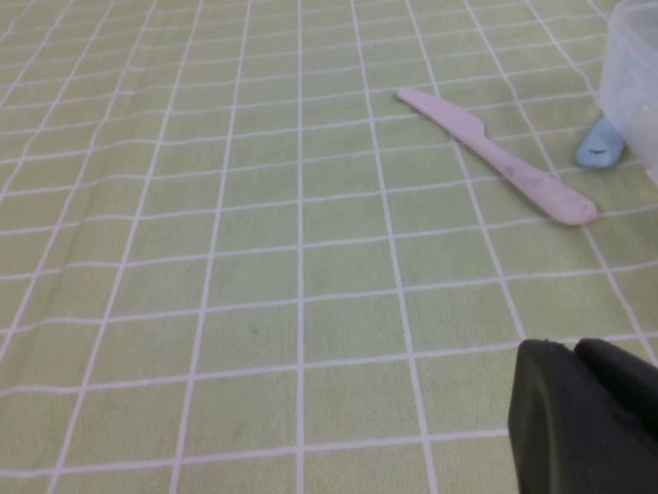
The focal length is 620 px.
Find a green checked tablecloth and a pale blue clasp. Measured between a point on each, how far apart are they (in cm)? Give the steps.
Green checked tablecloth: at (258, 258), depth ≈ 33.3 cm
Pale blue clasp: at (598, 144), depth ≈ 35.5 cm
Difference across the image ≈ 20.0 cm
Depth difference = 35.5 - 33.3 = 2.2 cm
Distance = sqrt(difference across the image^2 + depth difference^2) = sqrt(20.0^2 + 2.2^2) = 20.1 cm
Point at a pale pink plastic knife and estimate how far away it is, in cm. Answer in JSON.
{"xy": [494, 154], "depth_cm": 37.1}
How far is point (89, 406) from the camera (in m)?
0.274
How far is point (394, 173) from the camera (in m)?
0.375
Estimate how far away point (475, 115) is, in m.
0.410
